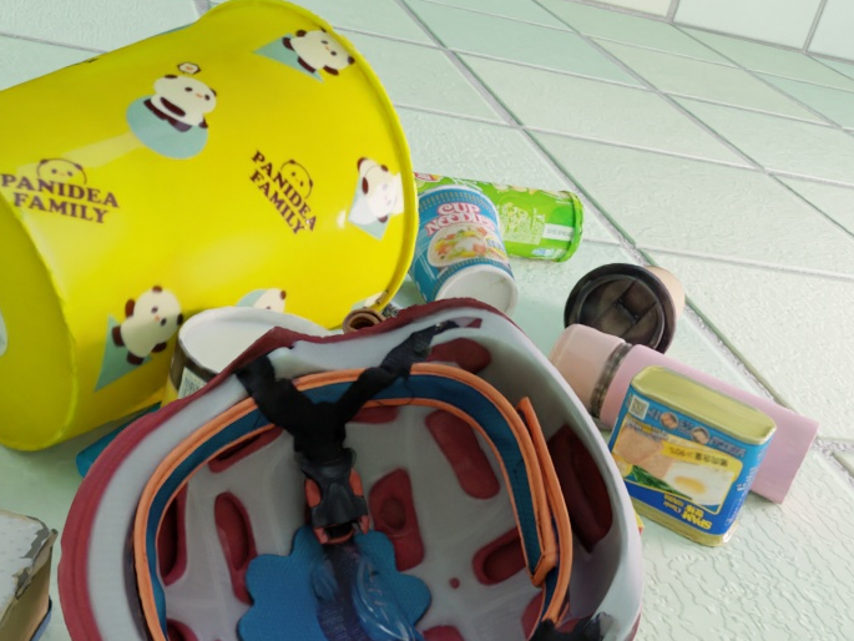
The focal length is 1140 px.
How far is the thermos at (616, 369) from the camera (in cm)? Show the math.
Edge pixels: (550, 353), (801, 463)
Actual size across the line of sight ≈ 20.4 cm
Apparent size = sqrt((801 - 550)^2 + (463 - 353)^2) = 274 px
Distance from the camera = focal length * actual size / apparent size = 1140 * 20.4 / 274 = 84.9 cm
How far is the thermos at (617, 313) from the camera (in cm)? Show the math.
Edge pixels: (573, 286), (679, 315)
Actual size across the line of sight ≈ 9.3 cm
Apparent size = sqrt((679 - 573)^2 + (315 - 286)^2) = 110 px
Distance from the camera = focal length * actual size / apparent size = 1140 * 9.3 / 110 = 96.4 cm
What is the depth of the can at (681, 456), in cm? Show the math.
Edge pixels: (613, 425), (751, 486)
Actual size across the line of sight ≈ 10.1 cm
Apparent size = sqrt((751 - 613)^2 + (486 - 425)^2) = 151 px
Distance from the camera = focal length * actual size / apparent size = 1140 * 10.1 / 151 = 76.3 cm
